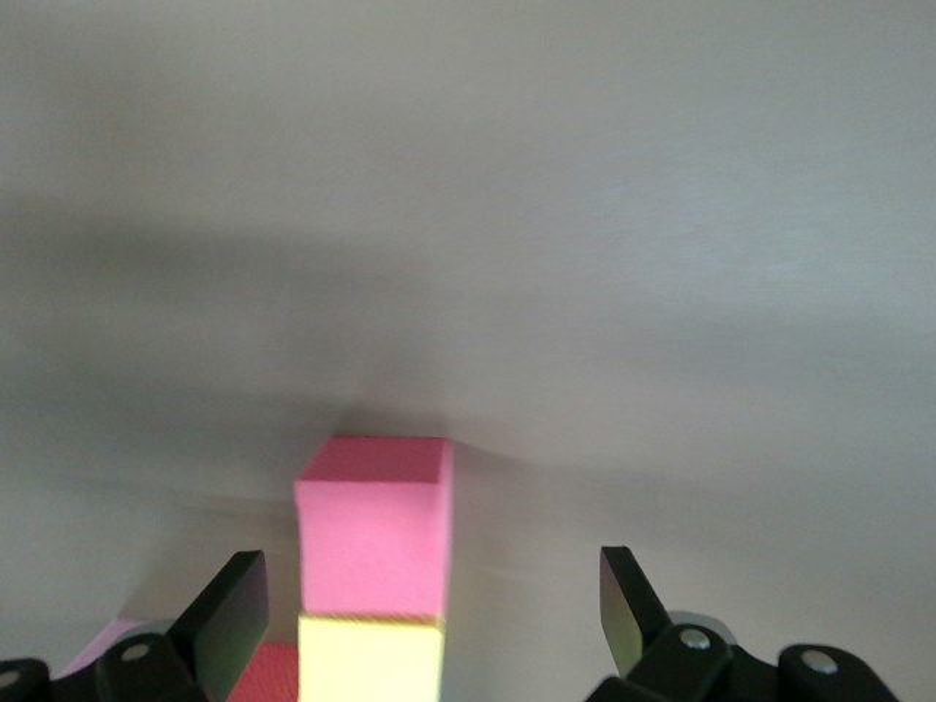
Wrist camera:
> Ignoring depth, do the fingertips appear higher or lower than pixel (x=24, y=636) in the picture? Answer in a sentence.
The fingertips are higher in the picture.
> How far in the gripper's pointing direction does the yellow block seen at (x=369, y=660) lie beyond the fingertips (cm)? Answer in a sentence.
Ignoring sideways offset, the yellow block seen at (x=369, y=660) is ahead of the fingertips along the approach axis by 6.7 cm.
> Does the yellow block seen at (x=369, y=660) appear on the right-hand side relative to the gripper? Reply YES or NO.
NO.
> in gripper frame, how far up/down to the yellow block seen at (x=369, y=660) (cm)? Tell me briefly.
Move 7.9 cm down.
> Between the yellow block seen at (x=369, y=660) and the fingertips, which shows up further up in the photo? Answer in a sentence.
In the photo, the fingertips appear further up.
